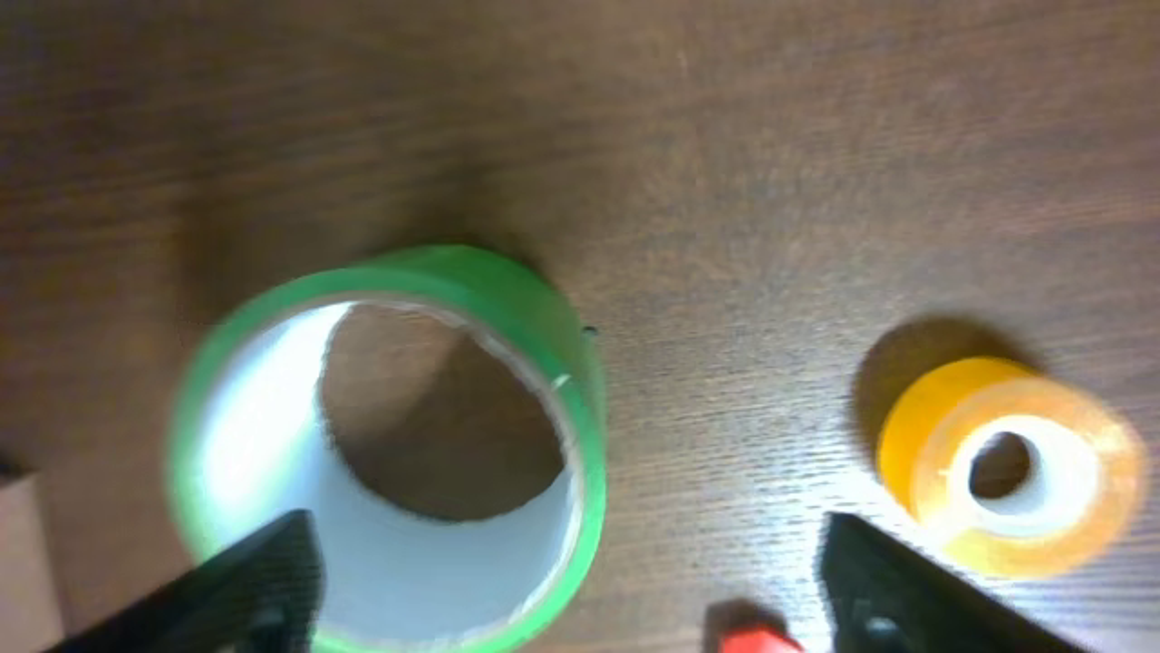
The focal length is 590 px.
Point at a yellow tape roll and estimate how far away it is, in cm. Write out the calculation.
Pixel: (1024, 534)
Edges: (962, 563), (1053, 381)
Apparent size = sqrt((1053 - 962)^2 + (563 - 381)^2) = 203 px
Real size: about 5.2 cm
Distance from the camera = focal length * real size / apparent size = 590 * 5.2 / 203 = 15.1 cm
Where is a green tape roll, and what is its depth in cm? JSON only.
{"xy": [497, 568], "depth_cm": 14.9}
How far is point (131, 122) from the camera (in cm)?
16.0
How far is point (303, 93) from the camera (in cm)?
15.6
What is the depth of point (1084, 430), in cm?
14.4
